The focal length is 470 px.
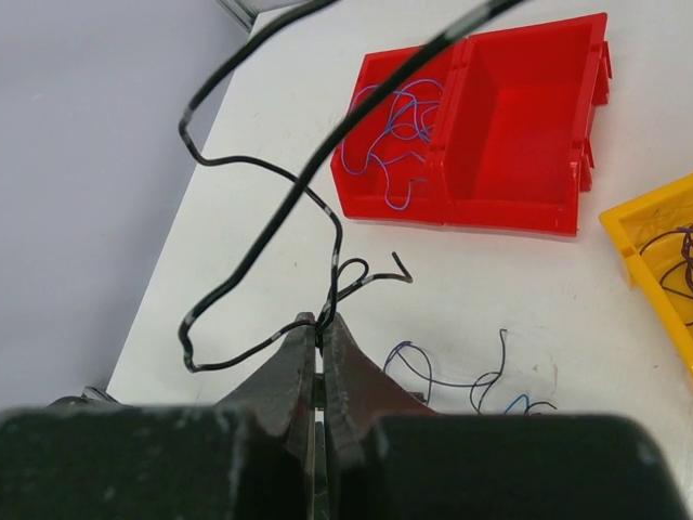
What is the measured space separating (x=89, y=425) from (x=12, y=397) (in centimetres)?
80.7

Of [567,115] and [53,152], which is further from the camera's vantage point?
[53,152]

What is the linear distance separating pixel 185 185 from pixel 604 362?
696 mm

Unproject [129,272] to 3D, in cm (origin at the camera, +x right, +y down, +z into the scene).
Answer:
(-36.5, 2.1, 76.4)

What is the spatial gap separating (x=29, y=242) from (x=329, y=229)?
17.15 inches

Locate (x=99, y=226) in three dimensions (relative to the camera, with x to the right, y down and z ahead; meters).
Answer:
(-0.390, -0.052, 0.715)

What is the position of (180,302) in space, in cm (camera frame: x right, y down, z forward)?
(-25.0, 6.4, 68.9)

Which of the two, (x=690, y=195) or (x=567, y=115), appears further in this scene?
(x=567, y=115)

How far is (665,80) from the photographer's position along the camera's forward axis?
0.429 m

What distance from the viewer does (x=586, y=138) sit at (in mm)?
375

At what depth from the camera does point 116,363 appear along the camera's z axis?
0.768m

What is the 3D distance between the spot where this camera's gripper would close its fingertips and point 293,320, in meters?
0.422

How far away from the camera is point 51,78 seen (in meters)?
0.633

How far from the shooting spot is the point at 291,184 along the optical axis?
0.640 metres

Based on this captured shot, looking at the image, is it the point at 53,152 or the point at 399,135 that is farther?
the point at 53,152

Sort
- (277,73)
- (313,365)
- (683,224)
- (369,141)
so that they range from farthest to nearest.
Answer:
(277,73), (369,141), (683,224), (313,365)

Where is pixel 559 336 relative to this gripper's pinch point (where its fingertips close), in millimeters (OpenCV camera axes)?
(190, 46, 258)

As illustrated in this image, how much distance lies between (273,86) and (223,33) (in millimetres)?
201

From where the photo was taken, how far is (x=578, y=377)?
38.9cm

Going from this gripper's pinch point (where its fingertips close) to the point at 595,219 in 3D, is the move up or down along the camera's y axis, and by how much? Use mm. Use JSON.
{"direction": "up", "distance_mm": 55}

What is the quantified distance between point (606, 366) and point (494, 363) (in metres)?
0.088

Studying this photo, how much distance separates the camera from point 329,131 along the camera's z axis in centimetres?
63.5

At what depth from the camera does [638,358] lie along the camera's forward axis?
1.221 feet

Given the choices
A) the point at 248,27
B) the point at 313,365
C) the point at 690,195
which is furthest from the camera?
the point at 248,27

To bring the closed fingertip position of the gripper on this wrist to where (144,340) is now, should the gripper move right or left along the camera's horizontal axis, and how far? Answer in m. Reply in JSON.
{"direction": "left", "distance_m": 0.305}

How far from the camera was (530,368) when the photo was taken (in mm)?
410

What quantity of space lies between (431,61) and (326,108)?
0.665ft
